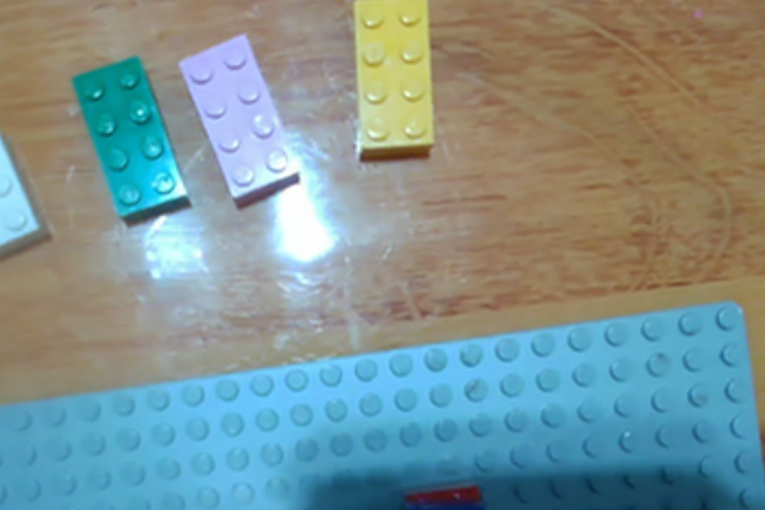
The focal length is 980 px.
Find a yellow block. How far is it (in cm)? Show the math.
Location: (389, 20)
Endpoints: (359, 77), (431, 74)
Span in pixels = sqrt((431 - 359)**2 + (77 - 74)**2) = 72 px
True span ~ 1.6 cm
Depth = focal length * true span / span in pixels = 980 * 1.6 / 72 = 21.8 cm
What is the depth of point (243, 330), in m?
0.227
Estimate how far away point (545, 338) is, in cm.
22.1
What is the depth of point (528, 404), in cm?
22.1
